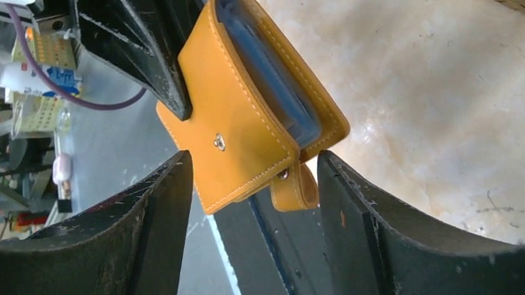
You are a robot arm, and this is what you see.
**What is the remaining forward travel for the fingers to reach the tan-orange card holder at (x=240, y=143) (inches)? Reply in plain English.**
0.4 in from the fingertips.

